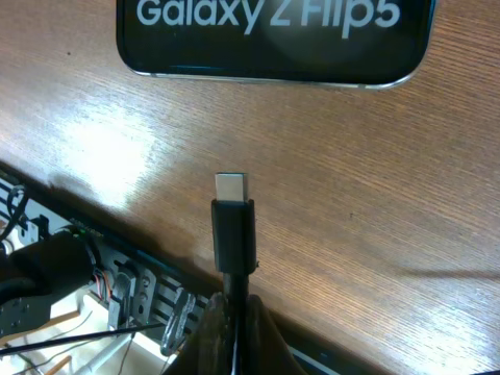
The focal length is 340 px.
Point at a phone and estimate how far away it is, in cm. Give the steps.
Position in the image: (332, 42)
Edges: (118, 44), (427, 44)
Size in pixels = 427 - 118 = 309 px
Actual size ~ 6.8 cm
Depth = focal length * actual size / size in pixels = 340 * 6.8 / 309 = 7.5 cm
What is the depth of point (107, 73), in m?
0.321
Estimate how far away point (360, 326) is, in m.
0.280
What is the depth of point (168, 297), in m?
0.336
